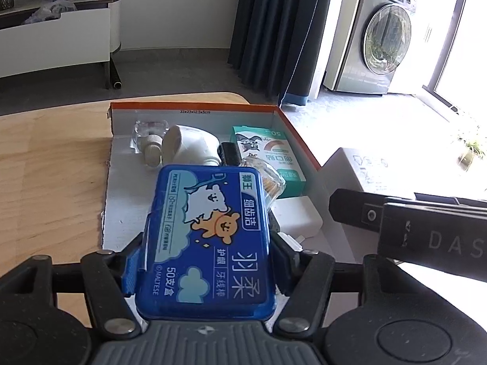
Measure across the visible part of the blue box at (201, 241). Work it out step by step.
Actual size ~ 5.5 cm
Opposite edges: (142, 241), (269, 242)
Size in pixels = sqrt((269 - 142)**2 + (242 - 241)**2) = 127 px
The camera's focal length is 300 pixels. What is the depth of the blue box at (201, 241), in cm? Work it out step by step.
Depth = focal length * actual size / size in pixels = 300 * 5.5 / 127 = 13.0 cm
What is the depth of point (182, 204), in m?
0.140
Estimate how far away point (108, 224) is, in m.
0.249
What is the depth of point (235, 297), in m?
0.107
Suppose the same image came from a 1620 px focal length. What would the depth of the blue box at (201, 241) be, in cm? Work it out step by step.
Depth = focal length * actual size / size in pixels = 1620 * 5.5 / 127 = 70.2 cm
